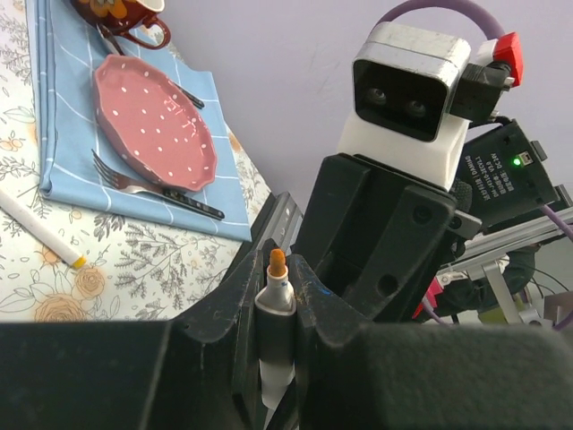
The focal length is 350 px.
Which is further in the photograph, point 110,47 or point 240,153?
point 240,153

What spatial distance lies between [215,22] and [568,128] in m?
0.66

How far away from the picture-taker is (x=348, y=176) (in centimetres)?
16.1

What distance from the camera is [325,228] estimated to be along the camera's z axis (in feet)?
0.54

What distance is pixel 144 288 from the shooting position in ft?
1.15

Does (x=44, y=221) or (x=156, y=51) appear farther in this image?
(x=156, y=51)

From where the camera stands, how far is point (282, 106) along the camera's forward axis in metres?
0.69

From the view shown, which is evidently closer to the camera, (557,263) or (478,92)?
(478,92)

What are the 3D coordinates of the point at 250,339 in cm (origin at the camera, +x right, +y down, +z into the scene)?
(-0.7, 2.9, 8.4)

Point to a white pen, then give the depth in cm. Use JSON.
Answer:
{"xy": [276, 287], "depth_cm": 9.6}

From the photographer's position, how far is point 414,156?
0.550 feet

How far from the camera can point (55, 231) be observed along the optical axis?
0.30 metres

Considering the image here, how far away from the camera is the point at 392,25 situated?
145 mm

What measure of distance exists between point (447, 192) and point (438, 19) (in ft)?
1.78

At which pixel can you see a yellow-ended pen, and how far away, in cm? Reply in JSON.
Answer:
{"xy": [40, 228], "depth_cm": 27.9}

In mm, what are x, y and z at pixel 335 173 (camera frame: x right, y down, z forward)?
(26, -21, 164)

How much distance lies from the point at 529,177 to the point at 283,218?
1.789 ft

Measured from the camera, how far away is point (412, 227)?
0.15 metres

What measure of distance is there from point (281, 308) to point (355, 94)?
0.364 feet
